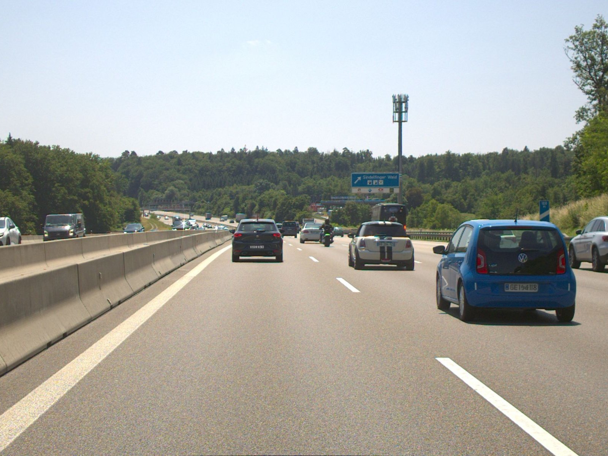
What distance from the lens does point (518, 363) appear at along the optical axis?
527 inches

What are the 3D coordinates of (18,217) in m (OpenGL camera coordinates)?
(-12.46, 0.47, -56.63)

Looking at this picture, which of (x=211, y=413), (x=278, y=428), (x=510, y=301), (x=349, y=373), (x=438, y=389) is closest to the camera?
(x=278, y=428)

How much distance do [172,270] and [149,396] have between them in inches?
791

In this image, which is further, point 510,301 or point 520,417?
point 510,301

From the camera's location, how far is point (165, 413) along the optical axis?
9845 millimetres

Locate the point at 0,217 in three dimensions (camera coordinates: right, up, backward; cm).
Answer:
(-1319, 44, -5647)

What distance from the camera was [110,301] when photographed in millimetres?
19360

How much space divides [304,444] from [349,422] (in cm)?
91

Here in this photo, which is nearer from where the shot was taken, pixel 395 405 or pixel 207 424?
pixel 207 424

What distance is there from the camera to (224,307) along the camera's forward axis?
2105 cm

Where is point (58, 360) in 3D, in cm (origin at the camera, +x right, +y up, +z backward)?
(-252, -135, -1333)

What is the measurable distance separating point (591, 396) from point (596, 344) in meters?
4.59

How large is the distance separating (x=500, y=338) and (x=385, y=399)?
18.3ft

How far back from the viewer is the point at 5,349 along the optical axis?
473 inches

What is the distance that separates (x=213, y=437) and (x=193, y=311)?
1115cm

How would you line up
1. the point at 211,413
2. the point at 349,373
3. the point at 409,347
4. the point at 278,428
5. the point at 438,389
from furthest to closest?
the point at 409,347
the point at 349,373
the point at 438,389
the point at 211,413
the point at 278,428

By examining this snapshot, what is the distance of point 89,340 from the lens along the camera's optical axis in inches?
608

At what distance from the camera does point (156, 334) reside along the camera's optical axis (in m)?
16.2

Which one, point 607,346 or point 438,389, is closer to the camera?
point 438,389

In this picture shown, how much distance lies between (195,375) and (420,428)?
11.0 ft

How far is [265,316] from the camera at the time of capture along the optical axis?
63.7ft

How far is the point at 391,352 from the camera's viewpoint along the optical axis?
1435 cm
